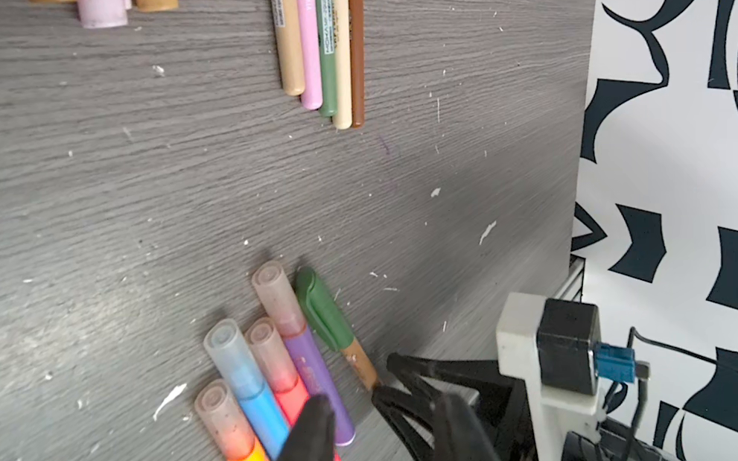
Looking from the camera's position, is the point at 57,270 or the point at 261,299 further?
the point at 261,299

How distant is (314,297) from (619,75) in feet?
1.926

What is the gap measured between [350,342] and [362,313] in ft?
0.083

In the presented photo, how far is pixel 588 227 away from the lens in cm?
75.2

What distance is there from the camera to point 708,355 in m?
0.704

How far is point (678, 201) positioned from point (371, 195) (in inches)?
21.55

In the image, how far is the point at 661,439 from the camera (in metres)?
0.782

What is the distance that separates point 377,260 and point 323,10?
155mm

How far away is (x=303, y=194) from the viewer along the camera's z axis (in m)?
0.259

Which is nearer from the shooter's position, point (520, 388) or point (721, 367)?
point (520, 388)

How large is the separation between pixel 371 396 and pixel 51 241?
0.227 metres

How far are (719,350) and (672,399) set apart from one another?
10.3 cm

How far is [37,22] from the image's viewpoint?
14.8 cm

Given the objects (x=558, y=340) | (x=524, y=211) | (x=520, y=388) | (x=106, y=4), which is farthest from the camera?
(x=524, y=211)

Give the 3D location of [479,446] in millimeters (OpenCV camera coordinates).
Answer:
(17, 30, 84)

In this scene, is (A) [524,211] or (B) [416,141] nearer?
(B) [416,141]

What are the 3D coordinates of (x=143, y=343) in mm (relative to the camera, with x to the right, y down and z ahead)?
(-88, 40, 209)

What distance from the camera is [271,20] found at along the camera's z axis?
0.703 feet

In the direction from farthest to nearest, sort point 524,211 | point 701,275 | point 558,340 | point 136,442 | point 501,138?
point 701,275, point 524,211, point 501,138, point 558,340, point 136,442

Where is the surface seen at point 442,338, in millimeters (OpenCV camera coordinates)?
(62, 79, 428)

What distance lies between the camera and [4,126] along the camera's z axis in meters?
0.150

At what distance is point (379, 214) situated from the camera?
316 millimetres

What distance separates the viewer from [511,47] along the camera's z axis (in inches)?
16.50
